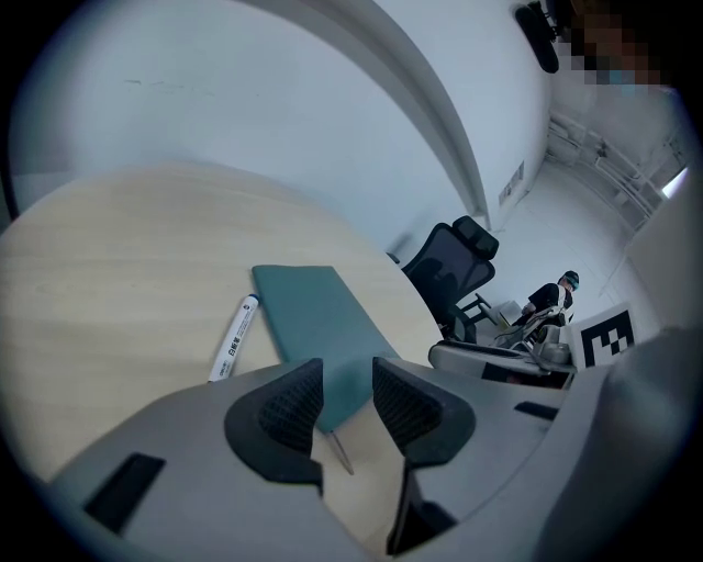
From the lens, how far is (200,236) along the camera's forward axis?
23.3 centimetres

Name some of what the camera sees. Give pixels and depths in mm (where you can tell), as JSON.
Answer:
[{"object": "blue cap", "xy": [235, 338], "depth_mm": 154}, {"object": "teal notebook", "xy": [312, 319], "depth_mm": 222}, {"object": "thin grey pen", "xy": [338, 448]}]

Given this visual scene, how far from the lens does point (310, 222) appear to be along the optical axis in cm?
52.7

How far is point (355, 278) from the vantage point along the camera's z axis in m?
0.40

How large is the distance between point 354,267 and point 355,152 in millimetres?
739

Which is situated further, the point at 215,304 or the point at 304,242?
the point at 304,242

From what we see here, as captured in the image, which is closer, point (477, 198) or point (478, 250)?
point (478, 250)

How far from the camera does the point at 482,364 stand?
0.11m

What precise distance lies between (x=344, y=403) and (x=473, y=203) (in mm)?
2413

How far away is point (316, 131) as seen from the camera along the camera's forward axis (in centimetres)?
61.6

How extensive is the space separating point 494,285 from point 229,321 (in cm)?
305.3

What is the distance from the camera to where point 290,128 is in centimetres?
55.9

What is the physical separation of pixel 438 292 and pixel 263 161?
57.17 inches

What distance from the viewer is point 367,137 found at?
2.406ft

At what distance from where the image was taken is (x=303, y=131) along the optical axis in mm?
591

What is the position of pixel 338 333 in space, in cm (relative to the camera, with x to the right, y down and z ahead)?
(-1.7, 7.7, 22.8)

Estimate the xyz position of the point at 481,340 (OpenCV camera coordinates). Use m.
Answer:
(1.904, 0.908, 1.965)

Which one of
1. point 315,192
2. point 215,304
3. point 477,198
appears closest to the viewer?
point 215,304
